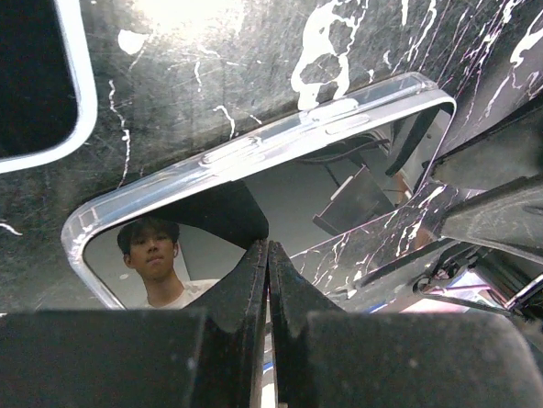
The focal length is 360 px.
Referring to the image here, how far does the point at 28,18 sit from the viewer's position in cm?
6.9

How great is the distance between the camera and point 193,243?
13.0 cm

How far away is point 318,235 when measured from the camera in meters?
0.187

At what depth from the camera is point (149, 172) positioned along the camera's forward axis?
0.113 metres

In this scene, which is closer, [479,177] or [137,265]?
[137,265]

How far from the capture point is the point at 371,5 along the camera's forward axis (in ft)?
0.371

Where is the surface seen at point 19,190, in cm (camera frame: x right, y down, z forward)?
(-6.7, -0.4, 9.5)

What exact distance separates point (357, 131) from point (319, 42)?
1.26 inches

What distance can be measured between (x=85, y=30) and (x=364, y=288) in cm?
29.4

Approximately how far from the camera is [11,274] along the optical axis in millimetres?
112

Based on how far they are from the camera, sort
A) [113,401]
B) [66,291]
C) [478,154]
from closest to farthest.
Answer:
[113,401], [66,291], [478,154]

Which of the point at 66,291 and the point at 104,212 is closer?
the point at 104,212

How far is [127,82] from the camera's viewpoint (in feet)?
0.297

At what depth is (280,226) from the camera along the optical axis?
0.155 metres

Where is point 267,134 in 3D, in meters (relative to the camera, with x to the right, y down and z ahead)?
(-0.001, -0.023, 0.119)

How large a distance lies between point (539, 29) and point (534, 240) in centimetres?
10.3

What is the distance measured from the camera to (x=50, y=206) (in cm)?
10.3

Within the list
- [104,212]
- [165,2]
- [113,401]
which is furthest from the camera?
[104,212]

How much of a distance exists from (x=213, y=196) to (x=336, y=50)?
63 millimetres

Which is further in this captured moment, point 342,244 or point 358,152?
point 342,244

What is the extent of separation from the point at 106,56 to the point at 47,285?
83mm

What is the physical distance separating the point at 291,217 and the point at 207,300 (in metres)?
0.076

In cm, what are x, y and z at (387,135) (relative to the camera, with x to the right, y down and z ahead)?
(4.4, -2.6, 13.7)
